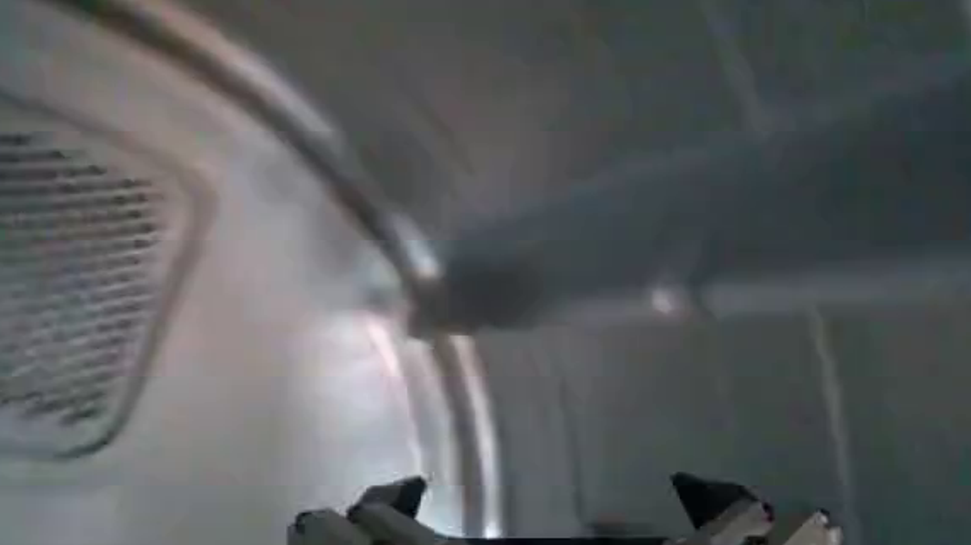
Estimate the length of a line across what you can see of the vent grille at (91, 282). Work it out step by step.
Actual span ~ 15.8 cm
Opposite edges: (91, 120), (91, 453)
Span in pixels = 453 - 120 = 333 px
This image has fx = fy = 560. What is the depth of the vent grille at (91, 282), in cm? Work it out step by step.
Distance from the camera = focal length * actual span / span in pixels = 560 * 15.8 / 333 = 26.6 cm
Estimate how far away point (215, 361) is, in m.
0.298
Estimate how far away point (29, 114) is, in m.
0.248
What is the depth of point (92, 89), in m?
0.256
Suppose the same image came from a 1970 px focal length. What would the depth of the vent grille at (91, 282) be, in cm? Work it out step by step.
Distance from the camera = focal length * actual span / span in pixels = 1970 * 15.8 / 333 = 93.5 cm
